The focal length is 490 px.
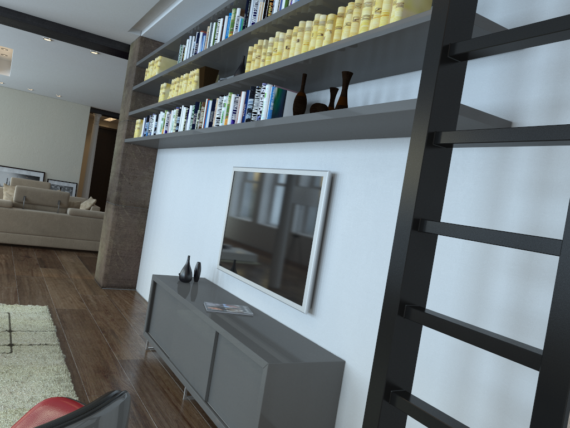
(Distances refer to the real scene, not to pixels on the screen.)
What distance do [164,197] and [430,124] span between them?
4394 millimetres

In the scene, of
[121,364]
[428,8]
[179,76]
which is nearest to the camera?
[428,8]

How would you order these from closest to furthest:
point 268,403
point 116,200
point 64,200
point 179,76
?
point 268,403 → point 179,76 → point 116,200 → point 64,200

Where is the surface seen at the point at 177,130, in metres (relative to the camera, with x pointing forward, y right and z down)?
(4.26, -0.93, -0.72)

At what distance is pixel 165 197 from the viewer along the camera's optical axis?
547 centimetres

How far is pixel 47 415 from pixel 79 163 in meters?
12.3

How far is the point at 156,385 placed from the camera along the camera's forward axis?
10.9ft

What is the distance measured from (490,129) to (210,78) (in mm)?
3000

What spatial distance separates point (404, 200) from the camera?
1.54 metres

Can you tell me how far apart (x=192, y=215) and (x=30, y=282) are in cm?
229

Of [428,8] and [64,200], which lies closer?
[428,8]

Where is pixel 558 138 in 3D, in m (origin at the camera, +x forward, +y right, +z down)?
(1.17, 0.65, -0.18)

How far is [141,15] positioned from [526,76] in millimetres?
4259

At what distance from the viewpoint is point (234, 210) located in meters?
3.74

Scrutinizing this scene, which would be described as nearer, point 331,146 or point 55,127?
point 331,146

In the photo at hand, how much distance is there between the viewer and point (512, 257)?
1785mm

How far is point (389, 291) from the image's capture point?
1543 mm

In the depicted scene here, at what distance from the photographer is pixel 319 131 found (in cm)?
260

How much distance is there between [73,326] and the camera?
168 inches

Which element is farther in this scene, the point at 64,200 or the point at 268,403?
the point at 64,200

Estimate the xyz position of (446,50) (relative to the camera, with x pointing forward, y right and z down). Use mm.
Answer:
(1495, 490, -495)

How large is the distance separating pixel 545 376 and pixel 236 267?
2.65m

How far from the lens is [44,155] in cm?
1232
